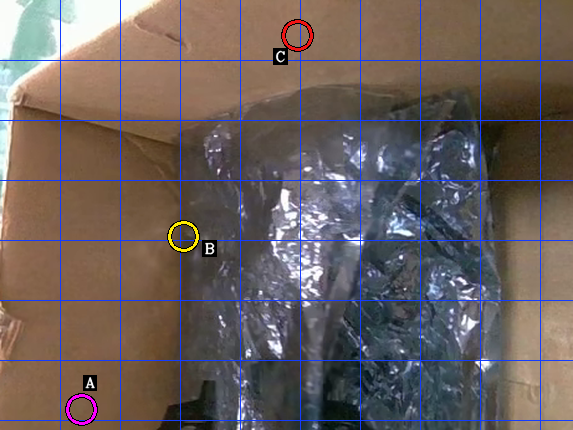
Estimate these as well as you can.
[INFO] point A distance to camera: 23.4 cm
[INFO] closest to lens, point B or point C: point C
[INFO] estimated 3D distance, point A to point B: 10.6 cm
